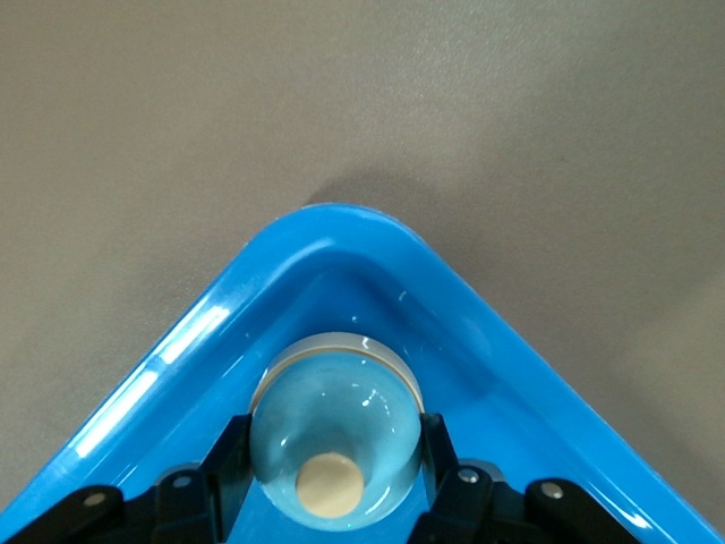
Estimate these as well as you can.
Tell me the distance from the camera to point (373,389). A rough figure will do. Answer: About 5 inches.
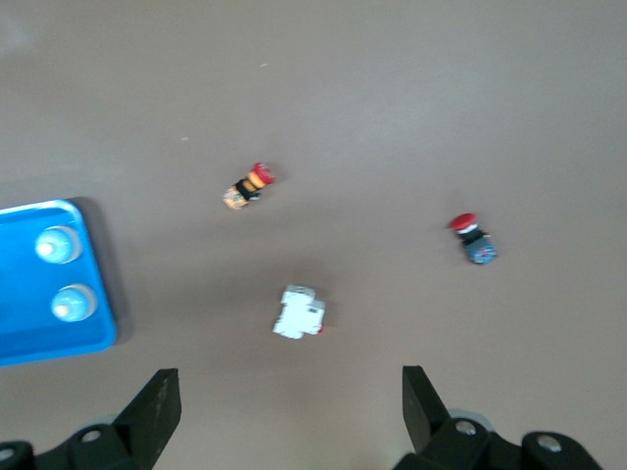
Tell me the distance from the camera to point (63,189). A rough figure will do. Answer: About 24 inches.
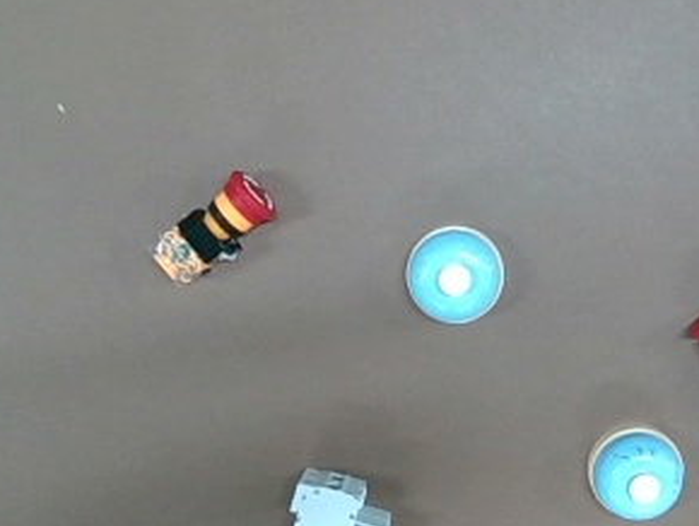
Tell me the distance from the camera to point (437,264). A rough figure will do. Answer: About 23 inches.
